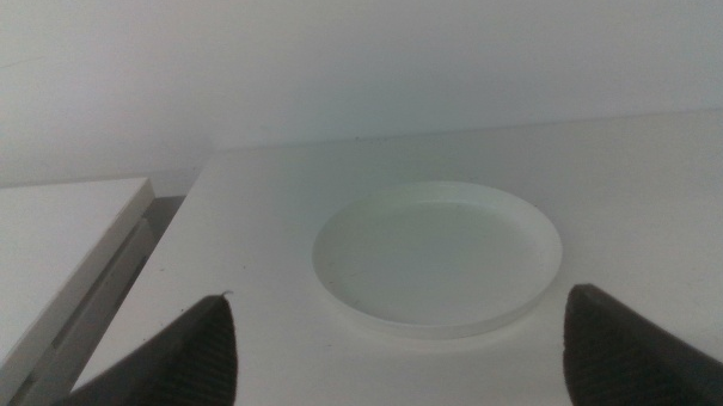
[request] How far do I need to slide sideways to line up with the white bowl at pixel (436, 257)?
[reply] 3.7 cm to the right.
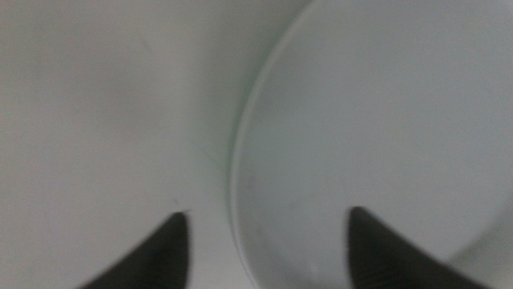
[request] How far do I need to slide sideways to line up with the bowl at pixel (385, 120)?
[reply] 5.7 cm to the right.
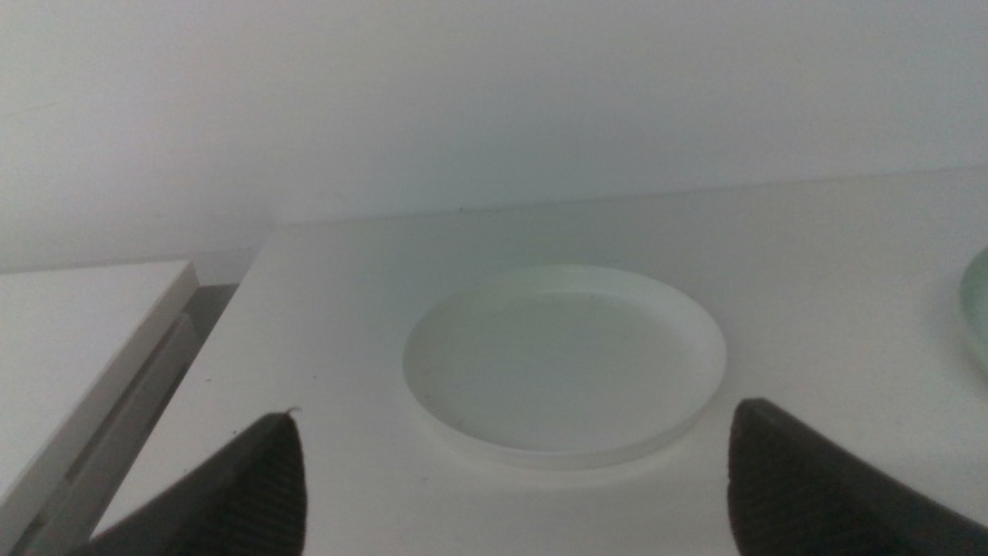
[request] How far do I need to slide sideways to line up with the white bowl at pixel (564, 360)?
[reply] 3.8 cm to the right.
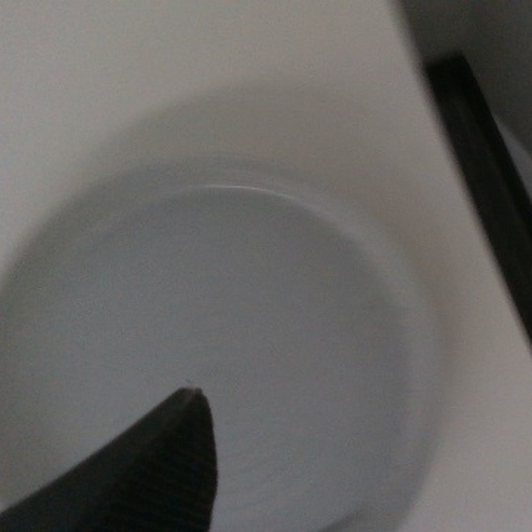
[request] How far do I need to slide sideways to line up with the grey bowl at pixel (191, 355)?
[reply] 8.4 cm to the left.
